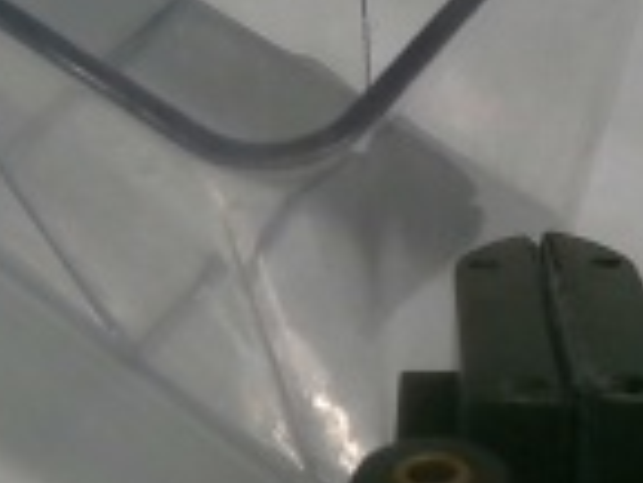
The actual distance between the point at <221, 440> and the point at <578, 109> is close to eight centimetres.
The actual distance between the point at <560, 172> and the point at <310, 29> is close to six centimetres.
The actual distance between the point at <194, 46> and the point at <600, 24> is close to seven centimetres.
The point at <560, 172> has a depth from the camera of sixteen centimetres.
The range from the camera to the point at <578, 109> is sixteen centimetres.
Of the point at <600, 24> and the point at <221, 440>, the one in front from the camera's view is the point at <221, 440>.
